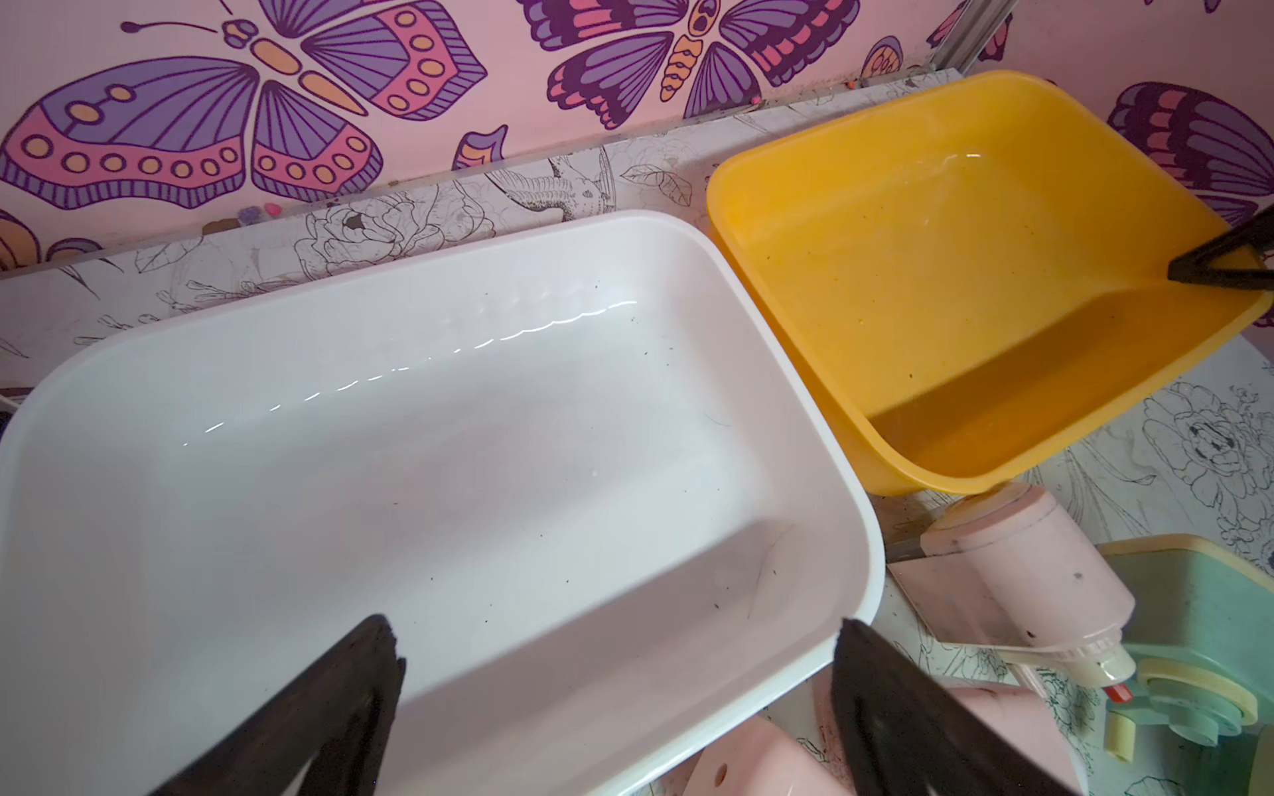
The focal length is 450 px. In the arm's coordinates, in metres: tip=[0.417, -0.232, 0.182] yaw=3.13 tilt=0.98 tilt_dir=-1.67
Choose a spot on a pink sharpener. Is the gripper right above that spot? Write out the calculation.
Pink sharpener: at (1006, 572)
Spot straight below the gripper: (579, 647)
Offset right in the picture ≈ 0.188 m
Offset up in the picture ≈ 0.027 m
Picture right, in the arm's axes = (cos(yaw), sin(yaw)) = (cos(3.13), sin(3.13)) = (-1.000, 0.012)
Picture up, in the arm's axes = (-sin(yaw), cos(yaw)) = (-0.012, -1.000)
Move = offset right * picture right + offset up * picture up = 0.188 * (-1.000, 0.012) + 0.027 * (-0.012, -1.000) = (-0.188, -0.025) m
Goal = tip + move = (0.417, -0.232) + (-0.188, -0.025) = (0.229, -0.257) m
Distance to move = sqrt((-0.188)^2 + (-0.025)^2) = 0.190 m
Lined up (within 0.02 m)? 0.190 >= 0.02, so no
